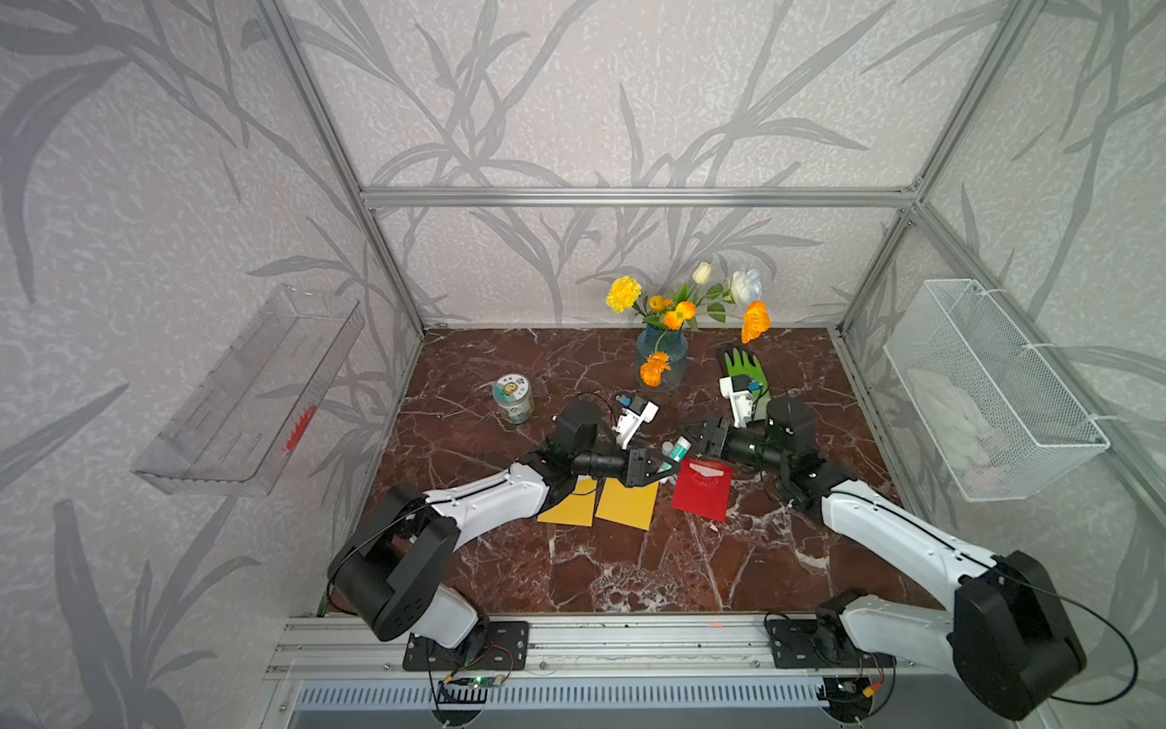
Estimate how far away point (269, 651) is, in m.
0.743
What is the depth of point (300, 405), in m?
0.634
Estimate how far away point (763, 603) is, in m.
0.799
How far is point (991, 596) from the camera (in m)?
0.414
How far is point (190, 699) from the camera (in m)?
0.604
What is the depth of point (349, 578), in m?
0.449
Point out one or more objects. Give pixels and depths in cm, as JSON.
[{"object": "blue textured glass vase", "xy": [673, 342], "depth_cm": 101.4}, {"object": "white cloth in basket", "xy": [951, 416], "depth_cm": 78.3}, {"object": "artificial flower bouquet", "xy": [743, 297], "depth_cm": 83.2}, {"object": "aluminium base rail", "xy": [296, 646], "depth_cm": 76.2}]
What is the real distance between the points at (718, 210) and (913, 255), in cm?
45.1
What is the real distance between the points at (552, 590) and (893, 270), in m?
1.048
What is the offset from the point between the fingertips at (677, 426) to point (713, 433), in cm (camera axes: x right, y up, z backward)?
4.5, 0.1, 8.5
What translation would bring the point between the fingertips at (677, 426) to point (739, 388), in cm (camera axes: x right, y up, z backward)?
9.8, 7.0, 4.1
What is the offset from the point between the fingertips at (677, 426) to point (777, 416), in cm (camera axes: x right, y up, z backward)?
12.0, 3.6, 15.4
